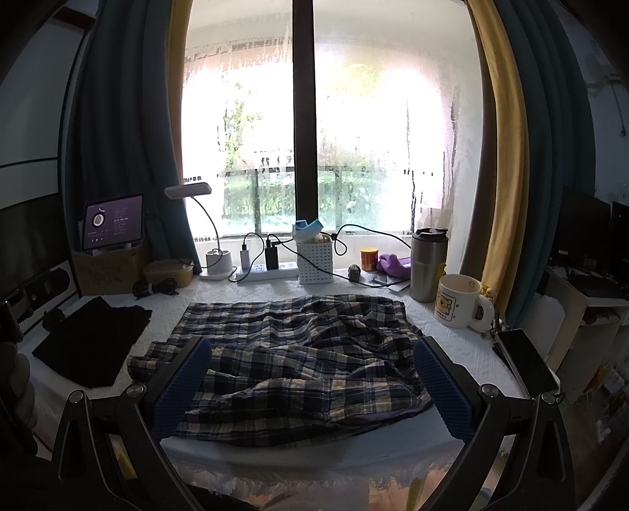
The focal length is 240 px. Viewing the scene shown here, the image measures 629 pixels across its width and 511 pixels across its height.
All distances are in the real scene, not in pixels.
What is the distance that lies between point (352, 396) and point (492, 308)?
12.71 inches

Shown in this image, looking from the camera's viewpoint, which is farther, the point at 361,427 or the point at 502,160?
the point at 502,160

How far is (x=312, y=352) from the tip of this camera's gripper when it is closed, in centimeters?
25.9

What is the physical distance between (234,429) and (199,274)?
594mm

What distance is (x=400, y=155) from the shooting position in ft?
2.30

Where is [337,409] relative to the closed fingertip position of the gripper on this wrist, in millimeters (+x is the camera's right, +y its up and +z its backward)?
(27, -119, -105)

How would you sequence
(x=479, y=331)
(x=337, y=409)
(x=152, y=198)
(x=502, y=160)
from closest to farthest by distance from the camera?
1. (x=337, y=409)
2. (x=479, y=331)
3. (x=502, y=160)
4. (x=152, y=198)

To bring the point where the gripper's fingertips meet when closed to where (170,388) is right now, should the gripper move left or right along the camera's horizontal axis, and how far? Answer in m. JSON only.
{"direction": "left", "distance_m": 0.053}

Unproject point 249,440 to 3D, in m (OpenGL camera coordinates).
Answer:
(-0.075, -0.204, -0.227)

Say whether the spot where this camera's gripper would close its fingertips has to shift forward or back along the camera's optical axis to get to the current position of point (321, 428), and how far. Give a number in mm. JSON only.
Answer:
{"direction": "forward", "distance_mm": 112}

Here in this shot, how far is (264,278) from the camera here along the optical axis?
71.8 centimetres

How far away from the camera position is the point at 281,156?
28.73 inches

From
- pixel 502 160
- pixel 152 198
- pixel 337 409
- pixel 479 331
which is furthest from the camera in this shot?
pixel 152 198

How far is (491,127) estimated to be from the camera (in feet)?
1.75

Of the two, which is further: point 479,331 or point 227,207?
point 227,207

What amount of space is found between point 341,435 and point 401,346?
172 millimetres

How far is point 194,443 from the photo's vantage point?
220mm

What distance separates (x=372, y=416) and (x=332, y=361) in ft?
0.45

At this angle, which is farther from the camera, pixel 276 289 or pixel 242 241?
pixel 242 241

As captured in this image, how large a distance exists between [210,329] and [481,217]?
86.6 cm

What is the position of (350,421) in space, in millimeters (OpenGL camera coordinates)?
(42, -168, -225)

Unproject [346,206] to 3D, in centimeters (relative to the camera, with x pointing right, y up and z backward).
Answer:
(11.1, 20.4, -76.4)

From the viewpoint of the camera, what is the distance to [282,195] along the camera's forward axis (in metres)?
0.78

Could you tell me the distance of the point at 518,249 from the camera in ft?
1.89

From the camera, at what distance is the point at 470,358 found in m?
0.33

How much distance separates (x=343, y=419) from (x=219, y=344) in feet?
0.93

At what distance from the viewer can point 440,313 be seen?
446 millimetres
